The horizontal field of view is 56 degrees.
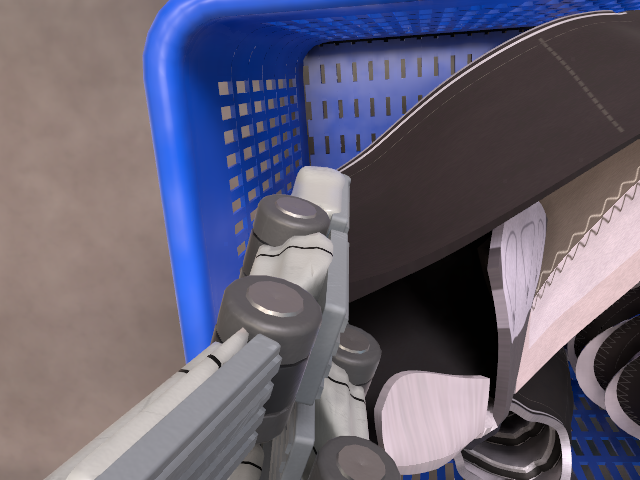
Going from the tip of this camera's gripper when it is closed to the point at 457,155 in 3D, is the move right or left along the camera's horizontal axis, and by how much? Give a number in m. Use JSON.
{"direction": "right", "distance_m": 0.045}

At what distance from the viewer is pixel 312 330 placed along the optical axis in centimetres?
8.5

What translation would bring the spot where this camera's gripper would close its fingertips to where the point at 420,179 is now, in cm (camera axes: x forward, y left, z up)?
(2.0, -3.4, 3.9)

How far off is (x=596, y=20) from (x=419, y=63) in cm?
35.5

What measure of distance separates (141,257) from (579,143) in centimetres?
55.8

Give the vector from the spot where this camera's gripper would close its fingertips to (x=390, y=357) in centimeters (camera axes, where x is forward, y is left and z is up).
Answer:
(2.2, -2.6, -1.2)

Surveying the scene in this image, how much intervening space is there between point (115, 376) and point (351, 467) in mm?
668

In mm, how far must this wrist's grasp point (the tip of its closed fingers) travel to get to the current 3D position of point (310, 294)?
62

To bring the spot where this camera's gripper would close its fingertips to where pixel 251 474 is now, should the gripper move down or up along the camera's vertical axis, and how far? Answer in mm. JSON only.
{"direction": "down", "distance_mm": 28}

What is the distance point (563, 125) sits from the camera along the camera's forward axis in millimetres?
178

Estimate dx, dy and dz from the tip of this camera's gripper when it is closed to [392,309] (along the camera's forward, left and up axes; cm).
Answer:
(4.5, -2.9, -0.1)

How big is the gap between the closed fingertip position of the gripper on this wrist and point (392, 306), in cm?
5.6

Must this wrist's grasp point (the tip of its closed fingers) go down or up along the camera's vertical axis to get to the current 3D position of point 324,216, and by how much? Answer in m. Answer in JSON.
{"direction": "up", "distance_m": 0.027}

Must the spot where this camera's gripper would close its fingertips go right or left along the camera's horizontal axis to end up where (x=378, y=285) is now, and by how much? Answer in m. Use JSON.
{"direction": "right", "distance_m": 0.019}

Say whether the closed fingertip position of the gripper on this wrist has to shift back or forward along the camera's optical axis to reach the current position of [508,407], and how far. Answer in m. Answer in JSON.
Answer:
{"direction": "forward", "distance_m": 0.022}

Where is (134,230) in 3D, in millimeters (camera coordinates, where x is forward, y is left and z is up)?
(649, 200, 10)

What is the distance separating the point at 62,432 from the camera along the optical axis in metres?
0.741

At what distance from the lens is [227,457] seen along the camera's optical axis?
0.249 feet

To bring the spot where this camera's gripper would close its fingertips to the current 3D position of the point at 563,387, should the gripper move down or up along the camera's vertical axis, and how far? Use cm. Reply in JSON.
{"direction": "down", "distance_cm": 8.5}

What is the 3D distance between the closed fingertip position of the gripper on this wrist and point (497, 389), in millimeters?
60
